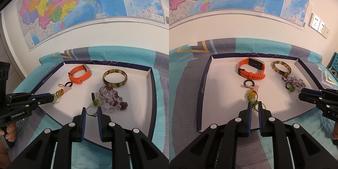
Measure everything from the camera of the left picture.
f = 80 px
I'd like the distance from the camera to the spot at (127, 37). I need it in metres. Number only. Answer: 0.206
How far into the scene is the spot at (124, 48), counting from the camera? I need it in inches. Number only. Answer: 9.0
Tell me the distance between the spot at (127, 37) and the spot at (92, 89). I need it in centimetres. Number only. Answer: 21.5
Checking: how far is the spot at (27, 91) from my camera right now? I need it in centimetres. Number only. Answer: 28.6
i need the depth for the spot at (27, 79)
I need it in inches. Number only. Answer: 15.6
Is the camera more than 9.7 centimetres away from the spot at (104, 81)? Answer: Yes.
